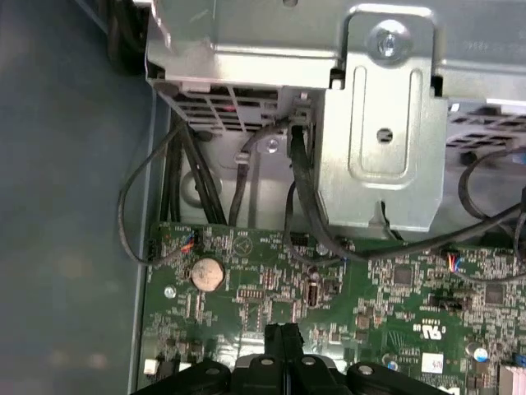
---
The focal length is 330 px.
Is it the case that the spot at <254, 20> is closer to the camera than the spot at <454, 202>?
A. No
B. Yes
B
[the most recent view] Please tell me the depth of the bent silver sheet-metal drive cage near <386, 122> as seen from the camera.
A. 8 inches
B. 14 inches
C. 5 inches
C
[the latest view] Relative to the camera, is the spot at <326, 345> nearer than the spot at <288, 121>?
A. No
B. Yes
A
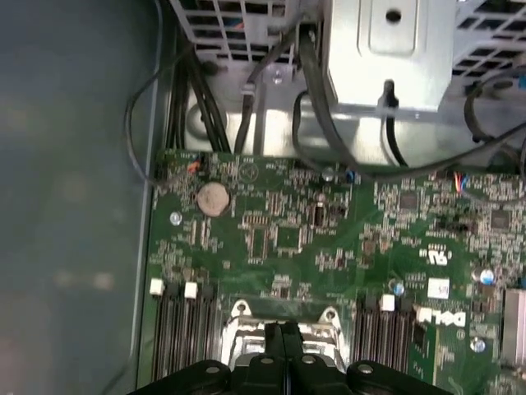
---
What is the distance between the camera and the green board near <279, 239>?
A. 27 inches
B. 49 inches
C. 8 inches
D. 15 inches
C
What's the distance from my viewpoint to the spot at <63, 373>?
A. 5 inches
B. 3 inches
A
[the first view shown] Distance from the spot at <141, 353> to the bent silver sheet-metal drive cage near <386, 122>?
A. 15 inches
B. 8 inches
B
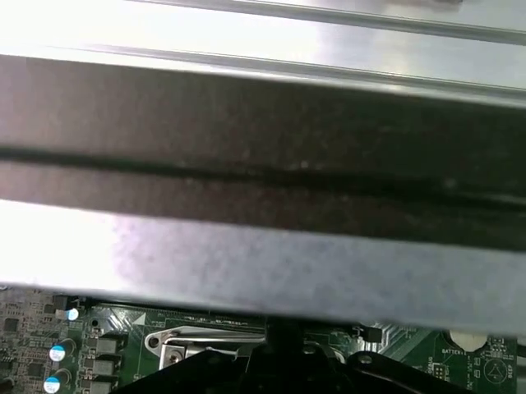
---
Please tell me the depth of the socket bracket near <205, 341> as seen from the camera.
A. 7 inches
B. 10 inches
A
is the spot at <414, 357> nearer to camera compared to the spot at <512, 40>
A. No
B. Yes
B
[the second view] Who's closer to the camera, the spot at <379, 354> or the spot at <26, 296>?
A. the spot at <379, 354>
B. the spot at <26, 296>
B
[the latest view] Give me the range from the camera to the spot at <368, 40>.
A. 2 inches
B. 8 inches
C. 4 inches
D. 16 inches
B
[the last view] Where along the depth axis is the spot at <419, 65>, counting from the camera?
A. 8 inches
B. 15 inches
A
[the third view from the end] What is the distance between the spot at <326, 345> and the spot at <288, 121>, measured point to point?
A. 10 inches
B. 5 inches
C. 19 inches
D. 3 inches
B
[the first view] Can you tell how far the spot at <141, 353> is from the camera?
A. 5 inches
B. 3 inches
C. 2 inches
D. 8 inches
D
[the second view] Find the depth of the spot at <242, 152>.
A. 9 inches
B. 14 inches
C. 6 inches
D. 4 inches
A
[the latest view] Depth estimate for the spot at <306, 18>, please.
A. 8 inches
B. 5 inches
A
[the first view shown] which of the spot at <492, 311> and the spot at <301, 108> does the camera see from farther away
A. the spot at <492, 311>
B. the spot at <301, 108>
A
